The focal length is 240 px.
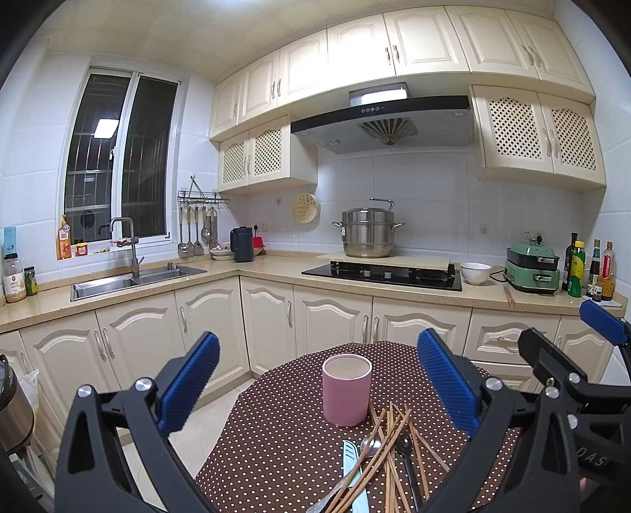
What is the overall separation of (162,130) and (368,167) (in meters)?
1.539

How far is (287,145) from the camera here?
1.365 m

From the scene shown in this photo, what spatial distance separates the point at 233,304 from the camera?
4.380ft

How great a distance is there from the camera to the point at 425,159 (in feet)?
4.059

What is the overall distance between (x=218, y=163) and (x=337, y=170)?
983 mm

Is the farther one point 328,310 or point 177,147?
point 177,147

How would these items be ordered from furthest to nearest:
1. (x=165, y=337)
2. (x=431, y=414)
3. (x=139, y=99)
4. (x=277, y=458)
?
(x=139, y=99) > (x=165, y=337) > (x=431, y=414) > (x=277, y=458)

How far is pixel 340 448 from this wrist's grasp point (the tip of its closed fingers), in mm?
293

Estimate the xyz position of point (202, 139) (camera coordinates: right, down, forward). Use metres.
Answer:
(-0.908, -0.984, 1.591)

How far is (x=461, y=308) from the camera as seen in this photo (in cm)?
75.7

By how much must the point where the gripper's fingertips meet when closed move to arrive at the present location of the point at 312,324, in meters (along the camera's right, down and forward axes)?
(-0.025, 0.251, 0.989)

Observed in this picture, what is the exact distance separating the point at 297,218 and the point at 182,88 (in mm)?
1501

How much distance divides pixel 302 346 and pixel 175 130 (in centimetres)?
176.1

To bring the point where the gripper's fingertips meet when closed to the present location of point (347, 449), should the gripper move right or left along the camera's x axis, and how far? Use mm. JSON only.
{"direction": "right", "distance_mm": 44}

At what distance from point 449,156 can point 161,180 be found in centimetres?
191.8

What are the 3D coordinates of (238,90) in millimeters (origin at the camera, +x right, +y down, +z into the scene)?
(-590, -1291, 1406)

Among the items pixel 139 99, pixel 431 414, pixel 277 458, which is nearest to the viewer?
pixel 277 458

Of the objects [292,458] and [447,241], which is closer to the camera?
[292,458]

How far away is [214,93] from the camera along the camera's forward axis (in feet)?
5.133

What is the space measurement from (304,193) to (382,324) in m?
1.128

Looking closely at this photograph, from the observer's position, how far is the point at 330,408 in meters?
0.340

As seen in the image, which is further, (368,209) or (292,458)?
(368,209)

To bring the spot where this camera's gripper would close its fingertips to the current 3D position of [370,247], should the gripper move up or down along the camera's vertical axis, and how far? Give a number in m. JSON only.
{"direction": "up", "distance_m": 0.114}

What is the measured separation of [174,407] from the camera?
0.065 meters

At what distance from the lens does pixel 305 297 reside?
1.119 meters

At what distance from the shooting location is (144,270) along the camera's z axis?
125.7 centimetres

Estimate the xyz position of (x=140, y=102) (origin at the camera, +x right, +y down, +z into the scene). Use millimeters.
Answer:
(-1302, -1184, 1119)
